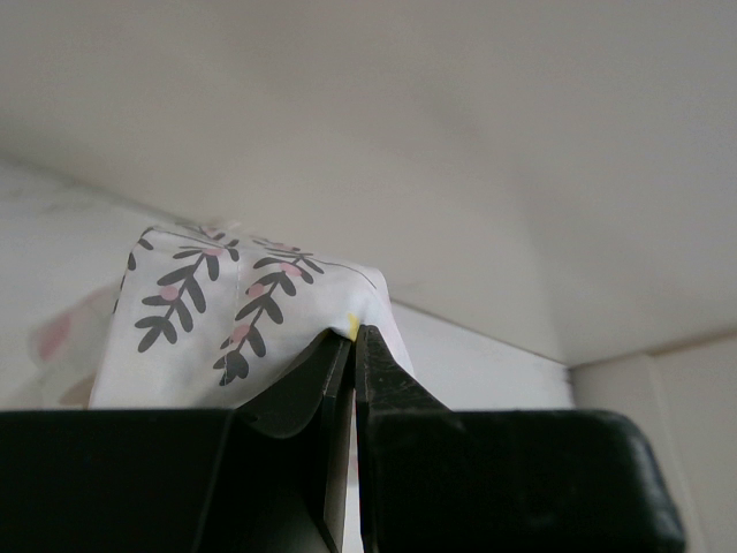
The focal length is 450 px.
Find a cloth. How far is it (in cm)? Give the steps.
Position in the image: (219, 310)
Endpoints: (114, 316), (392, 316)
Size in pixels = 392 - 114 = 278 px
Physical size ~ 8.7 cm
Depth = focal length * physical size / size in pixels = 450 * 8.7 / 278 = 14.1 cm
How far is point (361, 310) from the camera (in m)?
0.145
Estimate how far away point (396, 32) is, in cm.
27.0
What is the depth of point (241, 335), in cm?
13.5
